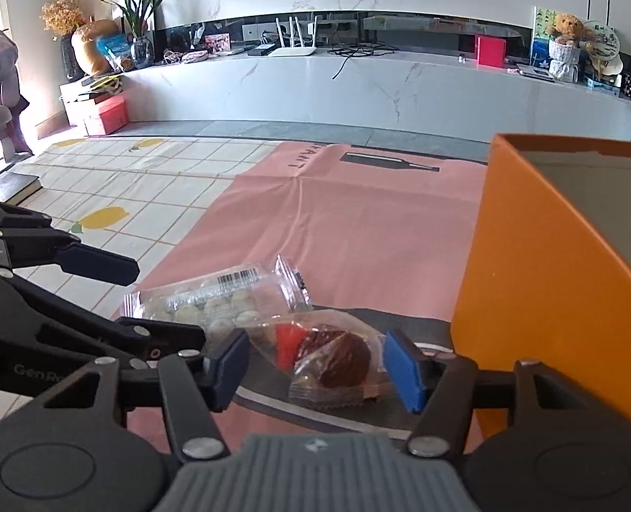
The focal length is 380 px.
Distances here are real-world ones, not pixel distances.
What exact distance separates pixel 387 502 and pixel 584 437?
4.0 centimetres

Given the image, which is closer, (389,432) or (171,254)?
(389,432)

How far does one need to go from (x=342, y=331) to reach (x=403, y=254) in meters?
0.13

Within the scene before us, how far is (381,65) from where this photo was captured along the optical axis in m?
1.38

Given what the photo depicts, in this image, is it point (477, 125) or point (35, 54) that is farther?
point (35, 54)

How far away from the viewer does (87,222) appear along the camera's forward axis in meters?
0.33

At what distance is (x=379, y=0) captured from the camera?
1.41 meters

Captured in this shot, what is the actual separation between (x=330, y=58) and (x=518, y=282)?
1537 millimetres

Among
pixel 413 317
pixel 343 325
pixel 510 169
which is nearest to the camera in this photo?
pixel 510 169

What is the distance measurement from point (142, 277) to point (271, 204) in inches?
4.83

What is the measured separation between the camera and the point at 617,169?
0.469 ft

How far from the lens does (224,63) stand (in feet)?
5.14

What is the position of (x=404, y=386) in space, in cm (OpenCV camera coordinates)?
(2.6, 3.8, 10.5)

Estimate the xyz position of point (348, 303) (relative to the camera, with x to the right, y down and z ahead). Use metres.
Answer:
(0.020, 0.028, 0.230)

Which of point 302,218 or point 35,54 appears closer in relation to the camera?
point 302,218

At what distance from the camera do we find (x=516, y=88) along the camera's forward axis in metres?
1.25

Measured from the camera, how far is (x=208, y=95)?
168.9 cm

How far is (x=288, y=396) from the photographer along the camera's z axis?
182 millimetres

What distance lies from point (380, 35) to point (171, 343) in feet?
5.87

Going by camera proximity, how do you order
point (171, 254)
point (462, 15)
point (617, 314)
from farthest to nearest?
point (462, 15)
point (171, 254)
point (617, 314)

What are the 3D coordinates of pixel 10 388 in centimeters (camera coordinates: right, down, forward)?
(-9.2, 4.1, 8.4)

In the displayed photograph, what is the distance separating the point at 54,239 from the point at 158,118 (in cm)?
197.8

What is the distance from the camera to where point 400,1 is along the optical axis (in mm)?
1382
